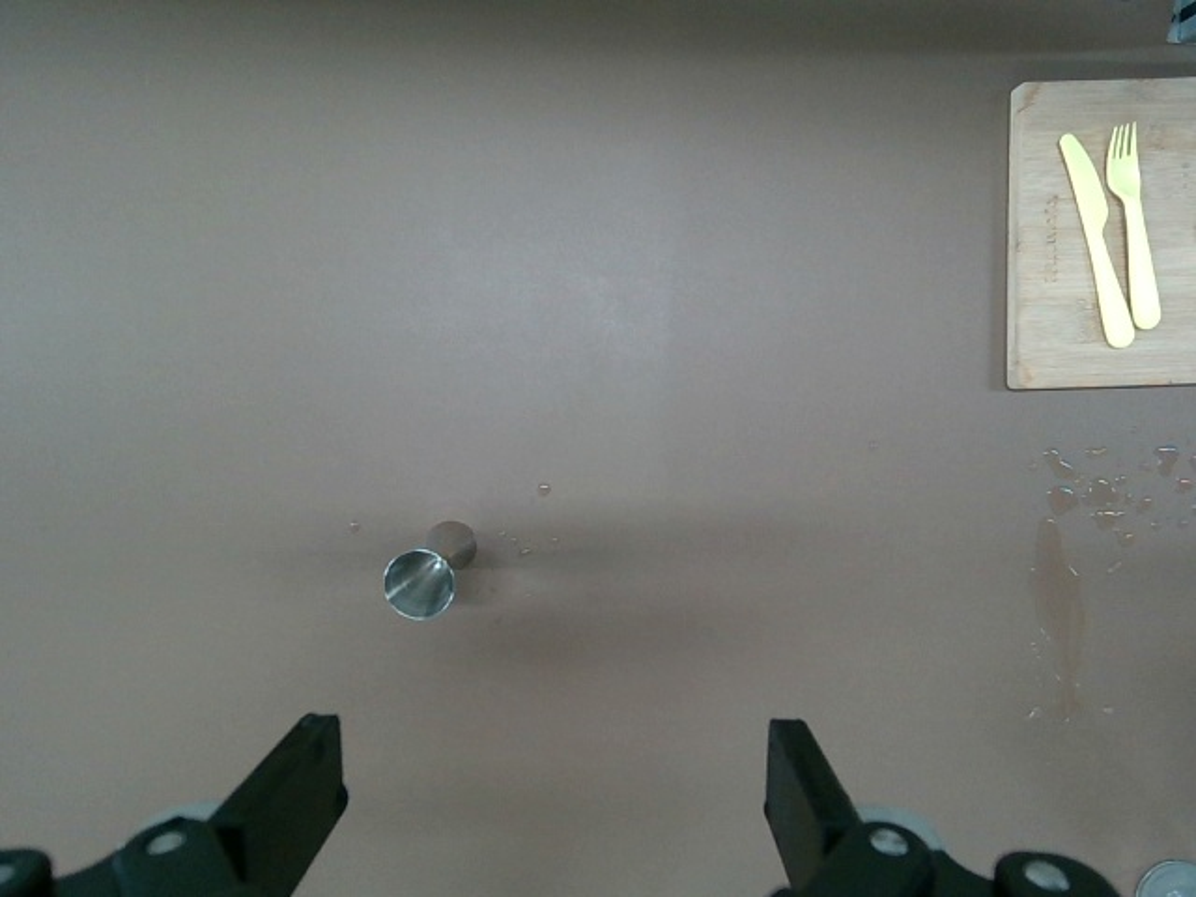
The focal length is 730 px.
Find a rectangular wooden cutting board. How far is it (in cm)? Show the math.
Position in the image: (1105, 365)
Endpoints: (1100, 81), (1100, 387)
Size in the image = 387 - 81 = 306 px
Physical size ≈ 23.3 cm
Distance from the camera = focal length · physical size / size in the image = 730 · 23.3 / 306 = 55.6 cm
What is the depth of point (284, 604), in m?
0.590
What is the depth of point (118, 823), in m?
0.606
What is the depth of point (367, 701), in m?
0.602
